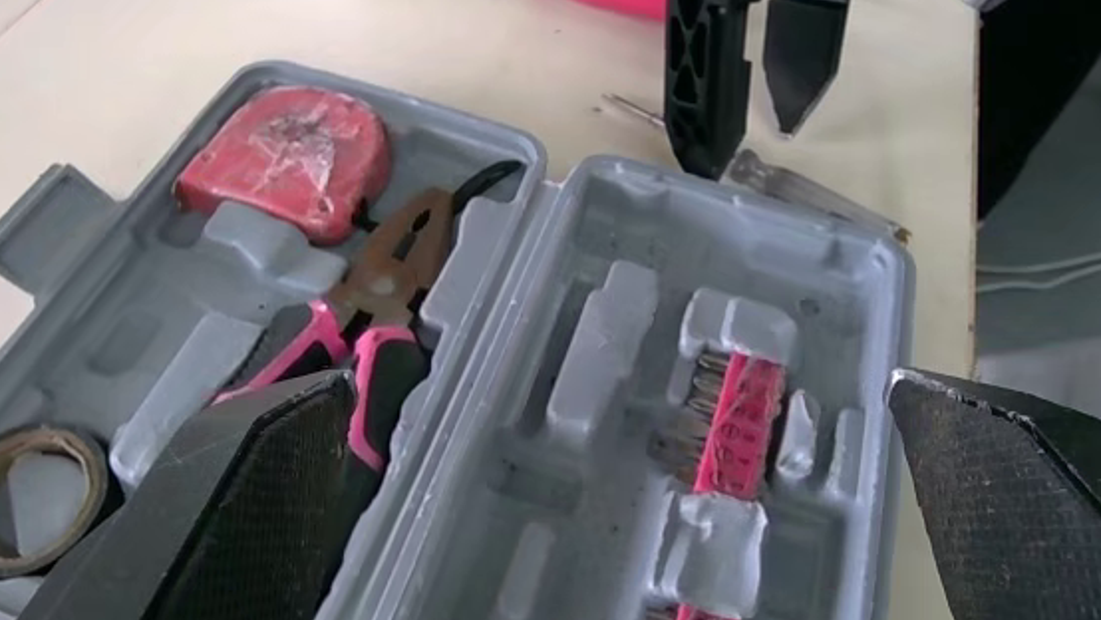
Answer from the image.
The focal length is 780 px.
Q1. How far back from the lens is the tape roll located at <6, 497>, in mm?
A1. 208

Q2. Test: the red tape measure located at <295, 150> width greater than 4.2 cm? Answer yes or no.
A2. yes

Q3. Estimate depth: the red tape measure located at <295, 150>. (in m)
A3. 0.265

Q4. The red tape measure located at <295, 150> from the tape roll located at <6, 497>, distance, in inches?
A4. 5.3

